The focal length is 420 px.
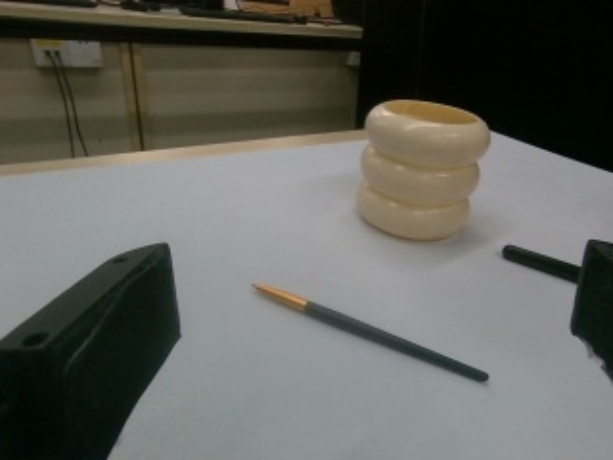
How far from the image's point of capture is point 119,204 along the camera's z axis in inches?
14.45

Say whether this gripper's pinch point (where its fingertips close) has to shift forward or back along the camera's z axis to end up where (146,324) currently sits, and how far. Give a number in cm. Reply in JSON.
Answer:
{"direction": "back", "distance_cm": 3.3}

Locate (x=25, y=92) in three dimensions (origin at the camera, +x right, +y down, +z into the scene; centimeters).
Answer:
(-82.8, -40.6, 127.9)

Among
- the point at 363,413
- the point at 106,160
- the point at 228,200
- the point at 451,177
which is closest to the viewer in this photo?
the point at 363,413

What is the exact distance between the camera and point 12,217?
0.34 metres

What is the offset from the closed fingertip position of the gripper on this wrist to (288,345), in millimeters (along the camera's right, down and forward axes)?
(-27, 57, 121)

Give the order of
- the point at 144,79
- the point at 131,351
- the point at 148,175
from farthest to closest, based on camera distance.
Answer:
the point at 144,79 → the point at 148,175 → the point at 131,351

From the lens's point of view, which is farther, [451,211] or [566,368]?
[451,211]

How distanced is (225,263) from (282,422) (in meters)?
0.14

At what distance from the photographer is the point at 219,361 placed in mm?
221

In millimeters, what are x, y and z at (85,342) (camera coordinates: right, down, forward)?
(-33, 17, 63)

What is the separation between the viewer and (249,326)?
0.24m

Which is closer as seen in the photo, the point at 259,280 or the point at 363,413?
the point at 363,413

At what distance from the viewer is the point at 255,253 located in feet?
1.03

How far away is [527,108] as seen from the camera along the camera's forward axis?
1.15 m

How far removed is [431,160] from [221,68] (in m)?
1.44

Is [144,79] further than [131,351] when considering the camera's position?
Yes

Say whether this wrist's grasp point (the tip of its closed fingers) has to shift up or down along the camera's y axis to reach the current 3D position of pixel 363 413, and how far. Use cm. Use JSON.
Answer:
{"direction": "down", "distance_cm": 8.0}

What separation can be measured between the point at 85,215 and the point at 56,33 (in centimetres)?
84.9

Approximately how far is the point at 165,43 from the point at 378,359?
108.4cm

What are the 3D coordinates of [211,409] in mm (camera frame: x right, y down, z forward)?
(-44, 83, 195)

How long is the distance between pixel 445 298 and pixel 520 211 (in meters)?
0.20

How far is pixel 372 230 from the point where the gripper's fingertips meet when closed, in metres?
0.25

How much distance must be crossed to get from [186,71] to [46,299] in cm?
142.5

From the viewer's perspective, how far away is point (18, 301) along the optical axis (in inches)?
9.88

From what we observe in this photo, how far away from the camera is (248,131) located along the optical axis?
173.4 cm

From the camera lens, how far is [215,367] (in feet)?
0.71
